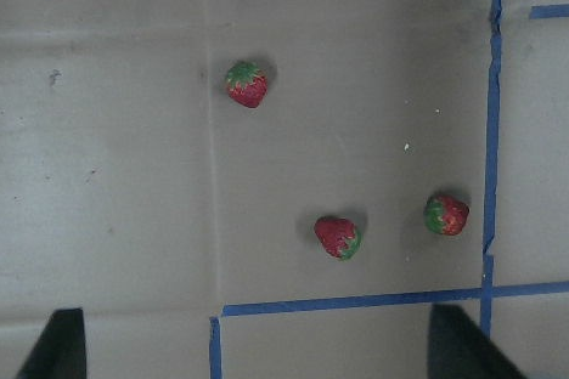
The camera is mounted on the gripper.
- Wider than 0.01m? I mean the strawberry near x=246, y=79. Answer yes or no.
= yes
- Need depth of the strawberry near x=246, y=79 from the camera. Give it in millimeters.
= 429
